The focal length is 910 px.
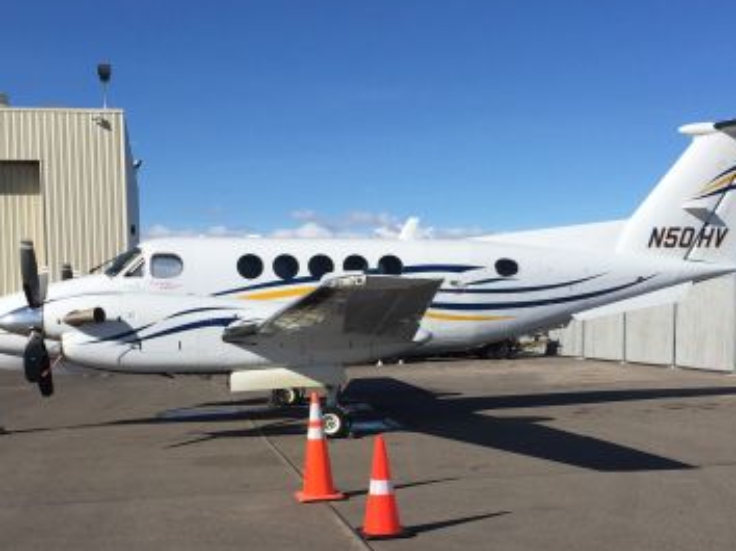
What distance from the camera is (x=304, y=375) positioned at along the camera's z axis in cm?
1290

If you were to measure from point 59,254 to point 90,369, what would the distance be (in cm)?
1981

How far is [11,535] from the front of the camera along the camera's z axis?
7.03 meters

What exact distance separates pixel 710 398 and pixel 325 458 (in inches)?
448

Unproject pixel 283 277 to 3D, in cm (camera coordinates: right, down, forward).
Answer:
(-126, 5, 1372)

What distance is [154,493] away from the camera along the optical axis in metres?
8.58

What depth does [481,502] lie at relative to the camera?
7.91m

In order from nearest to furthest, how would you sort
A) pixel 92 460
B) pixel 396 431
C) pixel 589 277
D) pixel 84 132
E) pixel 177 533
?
pixel 177 533
pixel 92 460
pixel 396 431
pixel 589 277
pixel 84 132

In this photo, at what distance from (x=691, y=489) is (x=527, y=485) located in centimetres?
151

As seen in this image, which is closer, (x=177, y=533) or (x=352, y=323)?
(x=177, y=533)

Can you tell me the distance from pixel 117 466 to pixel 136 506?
2274mm

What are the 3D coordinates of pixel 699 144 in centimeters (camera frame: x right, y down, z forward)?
(597, -234, 1652)

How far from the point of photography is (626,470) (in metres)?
9.29

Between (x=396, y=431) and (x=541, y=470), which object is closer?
(x=541, y=470)

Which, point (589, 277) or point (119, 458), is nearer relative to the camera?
point (119, 458)

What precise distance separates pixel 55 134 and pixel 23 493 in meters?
25.1

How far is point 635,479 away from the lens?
884cm

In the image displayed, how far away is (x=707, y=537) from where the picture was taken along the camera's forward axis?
659cm

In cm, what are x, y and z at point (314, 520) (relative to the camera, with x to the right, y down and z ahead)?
(-43, 200, 730)

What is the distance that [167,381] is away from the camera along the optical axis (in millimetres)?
22576

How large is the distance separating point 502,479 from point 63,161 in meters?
26.2

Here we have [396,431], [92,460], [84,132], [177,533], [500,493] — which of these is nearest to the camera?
[177,533]

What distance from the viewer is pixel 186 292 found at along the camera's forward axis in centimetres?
1308
